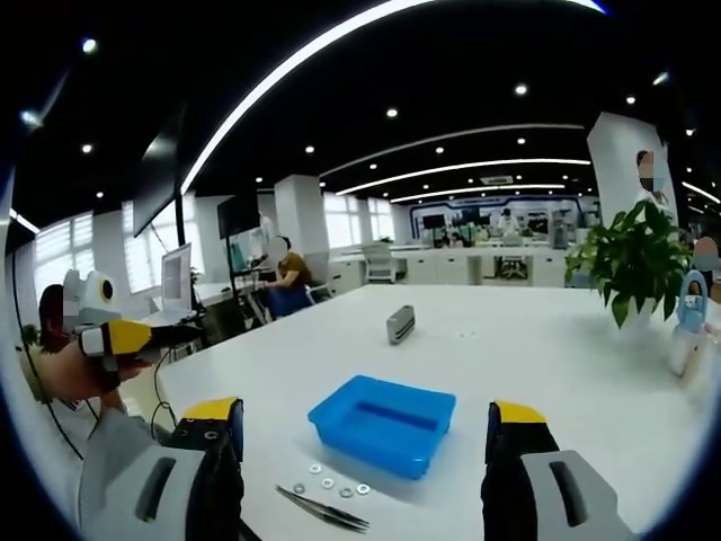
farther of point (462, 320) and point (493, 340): Point (462, 320).
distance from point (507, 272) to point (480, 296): 4009 millimetres.
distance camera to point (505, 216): 4406 millimetres.
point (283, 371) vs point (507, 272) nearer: Point (283, 371).
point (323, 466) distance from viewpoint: 238 millimetres.
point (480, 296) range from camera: 862 millimetres.
